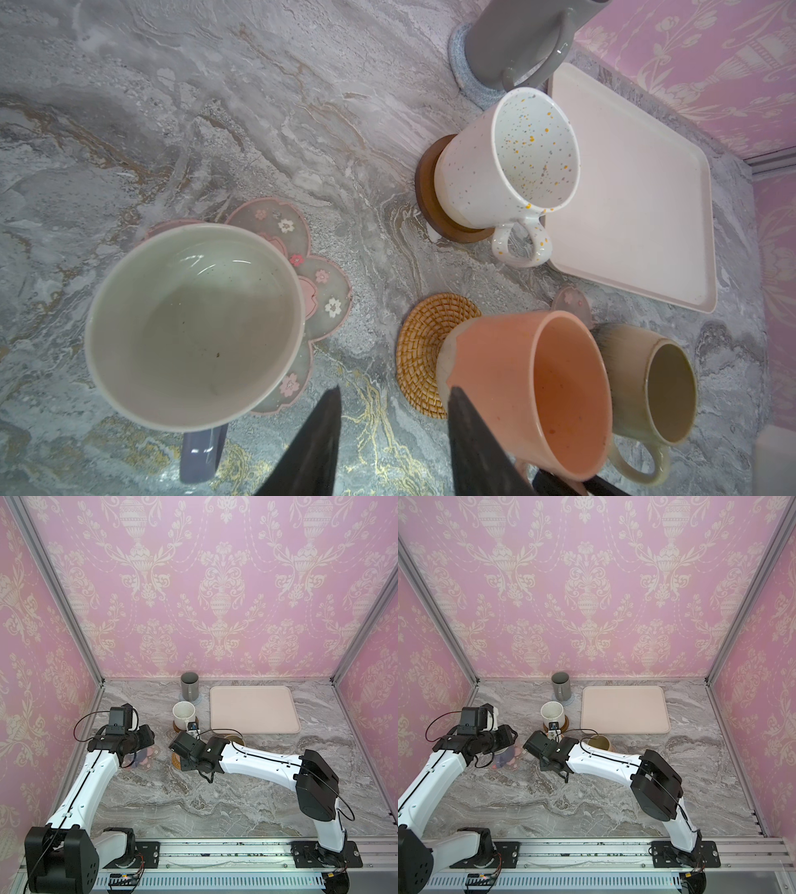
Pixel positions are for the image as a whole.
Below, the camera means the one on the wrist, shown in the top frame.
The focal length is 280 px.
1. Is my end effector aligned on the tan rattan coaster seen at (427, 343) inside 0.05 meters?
No
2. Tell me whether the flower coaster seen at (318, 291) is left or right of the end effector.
That's left.
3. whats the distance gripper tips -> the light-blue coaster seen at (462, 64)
0.338 meters.
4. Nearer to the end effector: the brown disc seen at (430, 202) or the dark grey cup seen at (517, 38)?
Looks like the brown disc.
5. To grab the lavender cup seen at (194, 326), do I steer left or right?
Left for the lavender cup seen at (194, 326).
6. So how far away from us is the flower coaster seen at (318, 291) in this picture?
Approximately 0.236 meters.
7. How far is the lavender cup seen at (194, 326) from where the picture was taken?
Somewhere near 0.199 meters.
